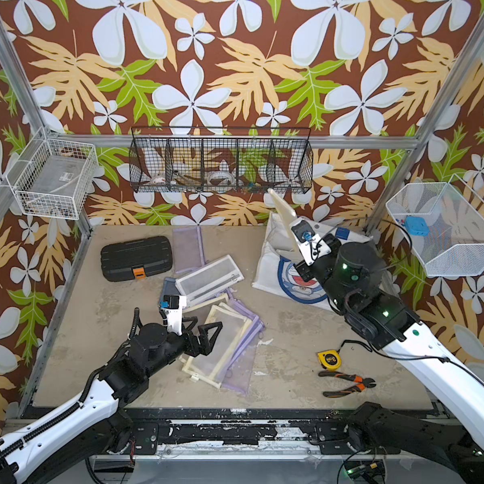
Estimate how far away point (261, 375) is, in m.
0.863
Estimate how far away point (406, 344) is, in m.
0.454
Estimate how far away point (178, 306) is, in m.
0.686
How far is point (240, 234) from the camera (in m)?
1.254
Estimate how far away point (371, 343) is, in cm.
49.7
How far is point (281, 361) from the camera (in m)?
0.888
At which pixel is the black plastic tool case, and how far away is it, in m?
(133, 259), 1.050 m
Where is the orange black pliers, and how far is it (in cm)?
(364, 382), 84.3 cm
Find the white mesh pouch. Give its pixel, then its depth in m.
(222, 273), 1.046 m
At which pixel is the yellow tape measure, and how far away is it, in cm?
(331, 359), 86.3 cm
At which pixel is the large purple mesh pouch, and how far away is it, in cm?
(237, 376), 86.0 cm
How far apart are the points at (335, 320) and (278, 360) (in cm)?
24.5
